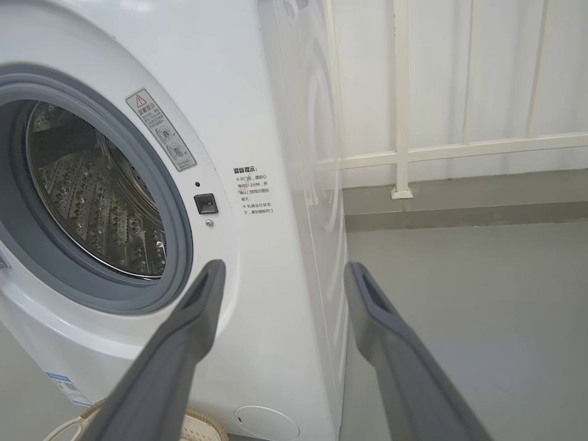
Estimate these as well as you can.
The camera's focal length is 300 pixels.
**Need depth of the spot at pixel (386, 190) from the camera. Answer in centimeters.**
Depth: 114.2 cm.

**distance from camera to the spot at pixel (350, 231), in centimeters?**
It's 108.7 cm away.

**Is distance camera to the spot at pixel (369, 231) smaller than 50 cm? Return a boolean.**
False

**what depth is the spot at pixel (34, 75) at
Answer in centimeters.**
The depth is 26.8 cm.

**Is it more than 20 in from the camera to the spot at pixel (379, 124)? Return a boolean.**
True

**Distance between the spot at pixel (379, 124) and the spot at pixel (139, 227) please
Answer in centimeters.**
Just about 79.9 cm.

